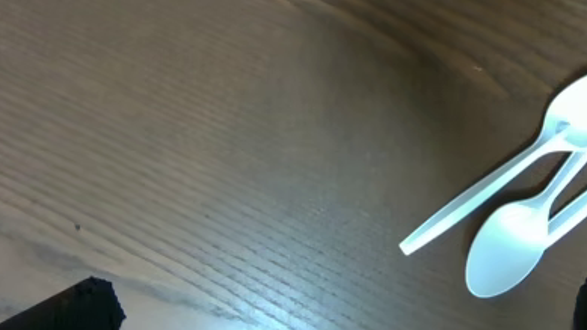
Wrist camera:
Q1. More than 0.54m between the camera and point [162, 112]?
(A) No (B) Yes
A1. (A)

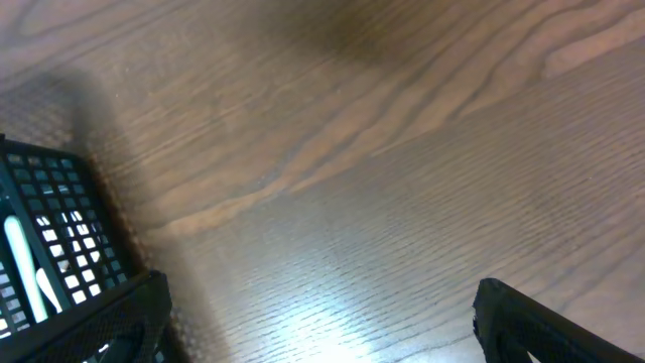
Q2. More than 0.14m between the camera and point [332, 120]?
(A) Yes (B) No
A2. (A)

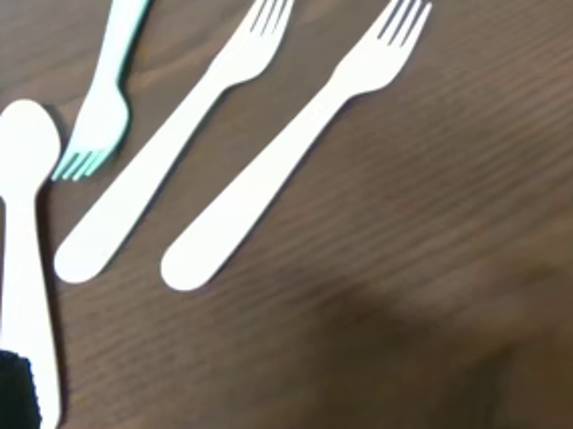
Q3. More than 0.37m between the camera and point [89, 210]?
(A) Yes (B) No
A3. (B)

